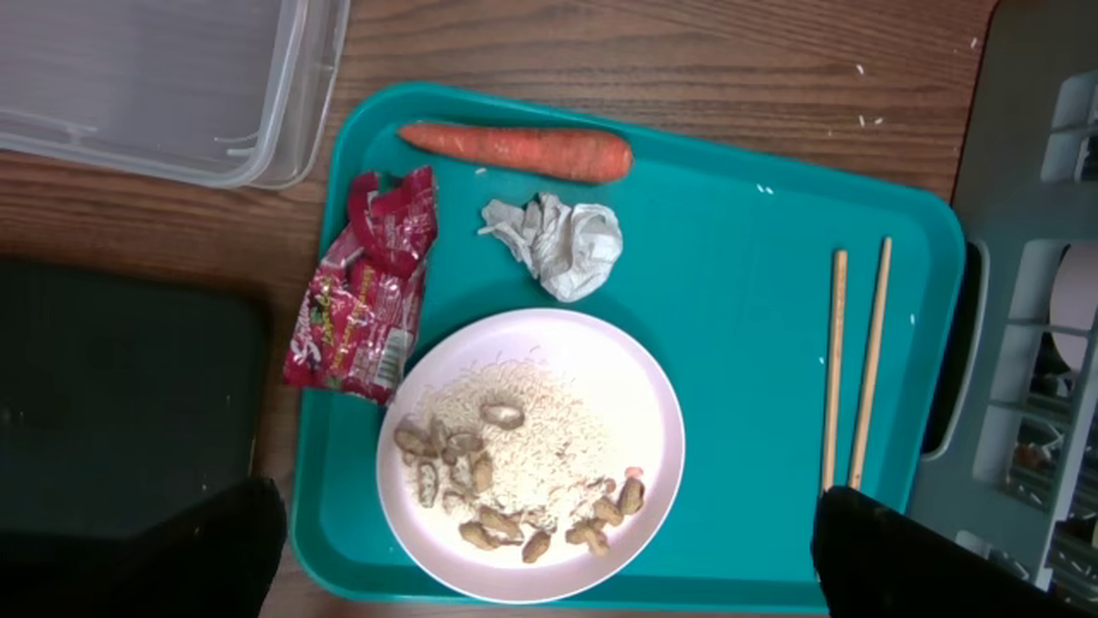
Hey, how wide's the red wrapper?
A. 8.7 centimeters
B. 3.5 centimeters
C. 13.5 centimeters
D. 5.5 centimeters
Answer: D
wondering how long the red wrapper is
A. 25.2 centimeters
B. 11.7 centimeters
C. 54.4 centimeters
Answer: B
The teal tray @ (x=714, y=292) from the red wrapper @ (x=355, y=332), distance?
A. 88.7 centimeters
B. 22.1 centimeters
C. 177.6 centimeters
D. 44.3 centimeters
Answer: B
